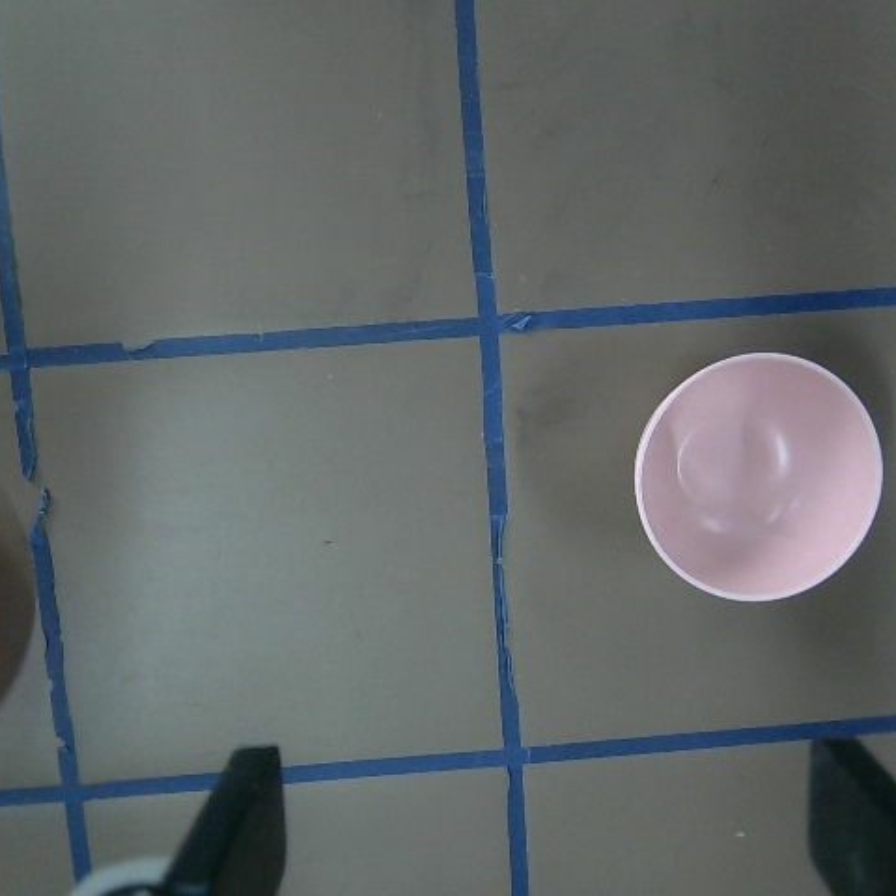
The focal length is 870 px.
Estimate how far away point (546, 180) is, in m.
0.44
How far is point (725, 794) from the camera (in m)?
0.49
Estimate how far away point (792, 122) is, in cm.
44.4
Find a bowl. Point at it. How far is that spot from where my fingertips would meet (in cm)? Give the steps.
Where the fingertips would meet: at (540, 762), depth ≈ 16.0 cm
Bowl: at (760, 458), depth ≈ 46.0 cm
Forward = object depth - fingertip depth = 46.0 - 16.0 = 30.0 cm
Right of the fingertips ≈ 14.0 cm
Down from the fingertips ≈ -5.4 cm
Total distance = sqrt(forward^2 + right^2 + down^2) = sqrt(30.0^2 + 14.0^2 + (-5.4)^2) = 33.5 cm
